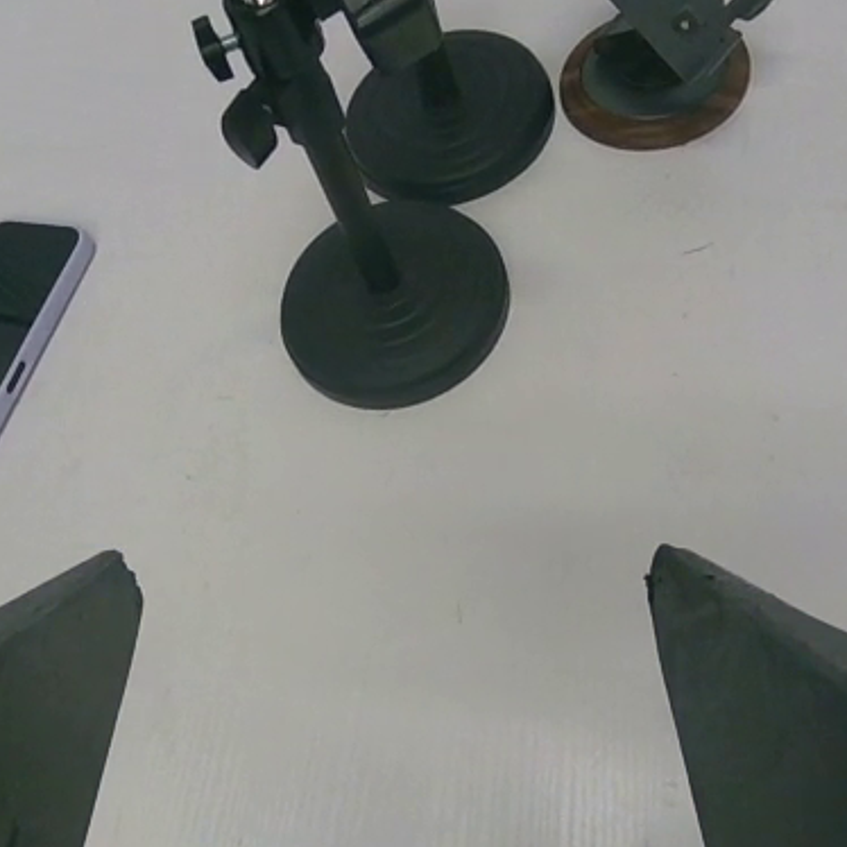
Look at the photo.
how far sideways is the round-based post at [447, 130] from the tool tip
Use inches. right by 1.0 inches
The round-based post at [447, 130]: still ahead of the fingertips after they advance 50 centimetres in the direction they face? no
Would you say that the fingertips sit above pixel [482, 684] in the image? yes
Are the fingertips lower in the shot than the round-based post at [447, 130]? yes
